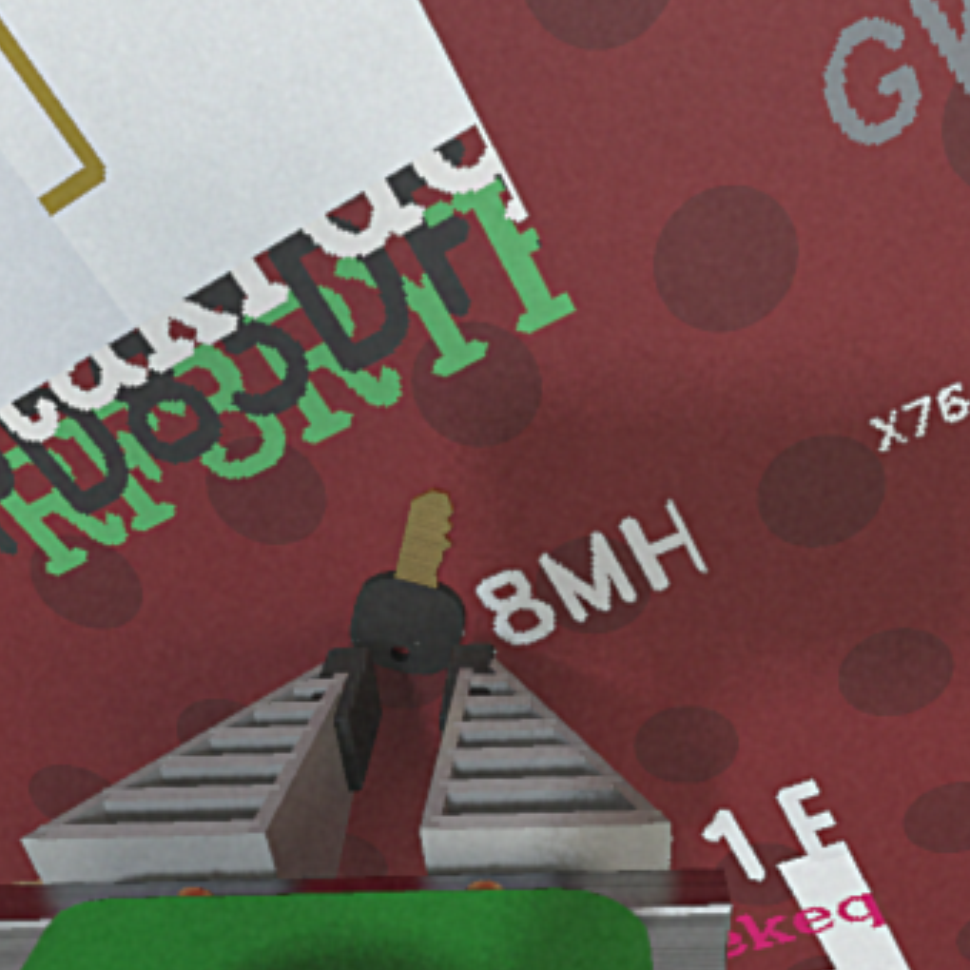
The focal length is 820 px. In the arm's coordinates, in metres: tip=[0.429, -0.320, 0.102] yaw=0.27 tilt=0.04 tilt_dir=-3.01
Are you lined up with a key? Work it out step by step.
Key: pixel (412, 597)
Going straight down, the gripper lands at: (426, 643)
Gap right in the image ≈ -0.001 m
Gap up in the image ≈ 0.011 m
Image right, in the arm's axes = (cos(yaw), sin(yaw)) = (cos(0.27), sin(0.27)) = (0.964, 0.267)
Image up, in the arm's axes = (-sin(yaw), cos(yaw)) = (-0.267, 0.964)
Move = gap right * image right + gap up * image up = -0.001 * (0.964, 0.267) + 0.011 * (-0.267, 0.964) = (-0.004, 0.010) m
New position = tip + move = (0.429, -0.320) + (-0.004, 0.010) = (0.425, -0.310) m
Length of the move = sqrt((-0.004)^2 + 0.010^2) = 0.011 m
Lined up (within 0.02 m)? 0.011 < 0.02, so yes
